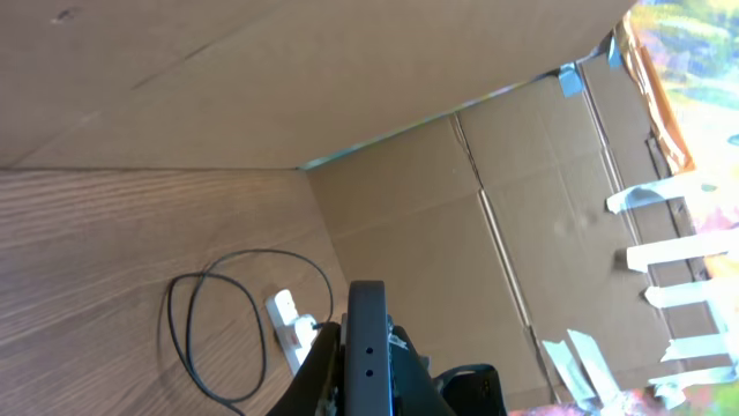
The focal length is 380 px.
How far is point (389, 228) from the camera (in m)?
1.04
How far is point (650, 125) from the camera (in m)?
0.86
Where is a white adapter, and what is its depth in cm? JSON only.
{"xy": [293, 325], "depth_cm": 67.6}
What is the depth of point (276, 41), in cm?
33.7
